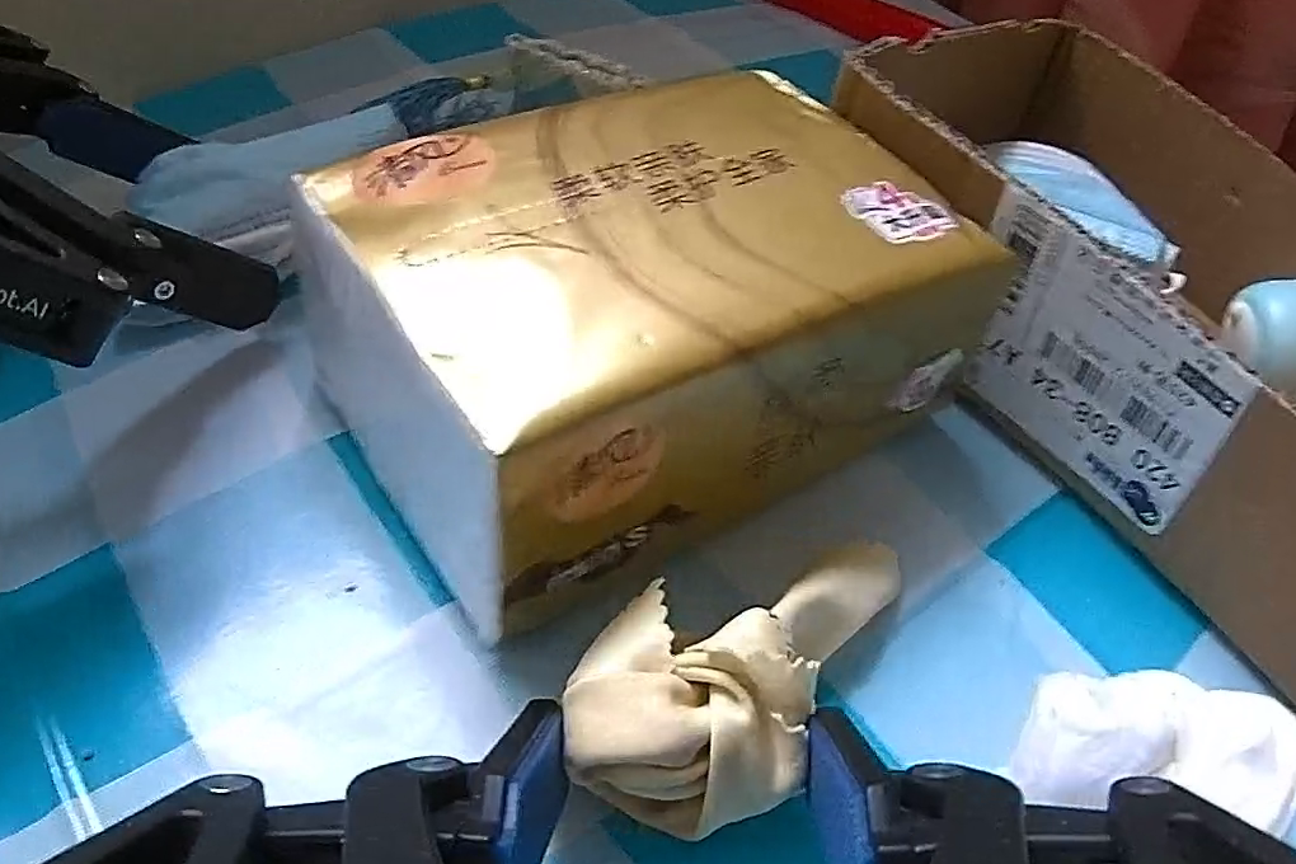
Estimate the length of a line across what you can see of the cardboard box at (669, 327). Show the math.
Physical size: about 10.1 cm
Opposite edges: (542, 110), (770, 500)
Size in the image = sqrt((770 - 542)^2 + (500 - 110)^2) = 452 px
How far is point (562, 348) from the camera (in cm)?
15.4
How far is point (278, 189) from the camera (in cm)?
22.1
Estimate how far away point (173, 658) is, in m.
0.170
